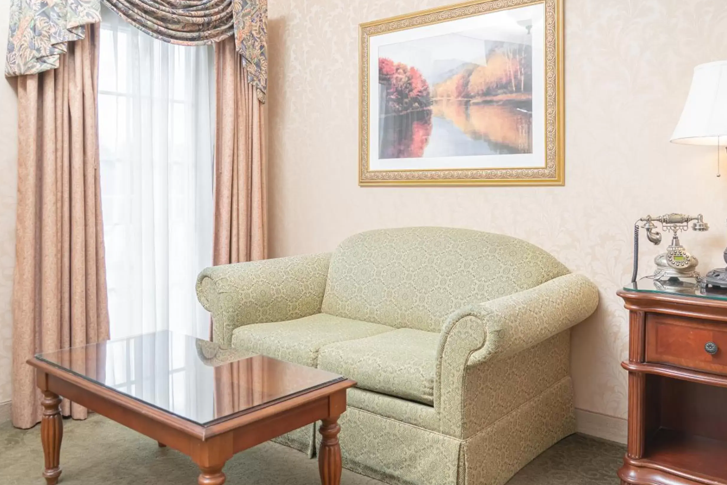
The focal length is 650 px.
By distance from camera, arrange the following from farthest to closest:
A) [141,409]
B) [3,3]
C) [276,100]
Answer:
[276,100], [3,3], [141,409]

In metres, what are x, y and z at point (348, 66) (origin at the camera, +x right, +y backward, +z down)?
(-0.09, -4.04, -1.09)

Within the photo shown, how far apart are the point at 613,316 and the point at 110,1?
3027 millimetres

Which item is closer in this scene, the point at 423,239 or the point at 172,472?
the point at 172,472

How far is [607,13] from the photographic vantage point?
296 centimetres

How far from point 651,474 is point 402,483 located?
956mm

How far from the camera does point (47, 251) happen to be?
331 cm

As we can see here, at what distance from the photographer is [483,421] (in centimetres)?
245

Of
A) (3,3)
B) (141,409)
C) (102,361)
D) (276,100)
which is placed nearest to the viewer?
(141,409)

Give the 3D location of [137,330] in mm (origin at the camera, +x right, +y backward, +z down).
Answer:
(-1317, -3809, 515)

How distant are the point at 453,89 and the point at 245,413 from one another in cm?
226

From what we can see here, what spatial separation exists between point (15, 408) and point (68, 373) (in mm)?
1188

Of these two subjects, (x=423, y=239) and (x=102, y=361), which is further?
(x=423, y=239)

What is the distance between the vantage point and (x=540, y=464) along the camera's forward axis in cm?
276

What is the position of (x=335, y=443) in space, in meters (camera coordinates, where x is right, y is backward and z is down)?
(-0.10, -2.24, 0.70)

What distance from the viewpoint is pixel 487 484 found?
2.45 m

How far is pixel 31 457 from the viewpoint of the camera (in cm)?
290

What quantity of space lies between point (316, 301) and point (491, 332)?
5.20ft

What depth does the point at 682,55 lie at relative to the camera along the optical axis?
2.76 m

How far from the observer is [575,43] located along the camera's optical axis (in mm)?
3066

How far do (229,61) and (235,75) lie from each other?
0.29ft

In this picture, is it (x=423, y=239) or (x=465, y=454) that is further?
(x=423, y=239)

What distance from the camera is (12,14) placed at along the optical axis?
3269 millimetres
